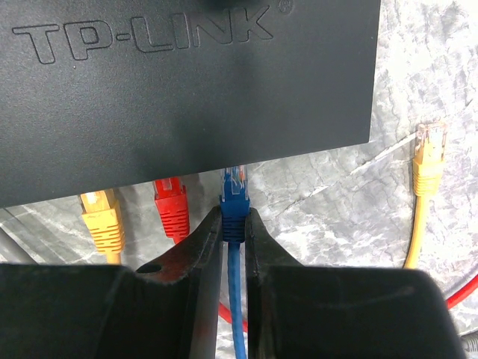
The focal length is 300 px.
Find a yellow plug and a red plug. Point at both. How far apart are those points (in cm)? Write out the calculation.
Yellow plug: at (101, 213), depth ≈ 11.9 cm
Red plug: at (169, 196), depth ≈ 12.6 cm
Offset in the image plane ≈ 2.7 cm
Depth offset = 12.6 - 11.9 = 0.7 cm
Total distance = sqrt(offset in the image plane^2 + depth offset^2) = sqrt(2.7^2 + 0.7^2) = 2.8 cm
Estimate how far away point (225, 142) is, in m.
0.111
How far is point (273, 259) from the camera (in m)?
0.083
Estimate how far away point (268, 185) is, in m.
0.151
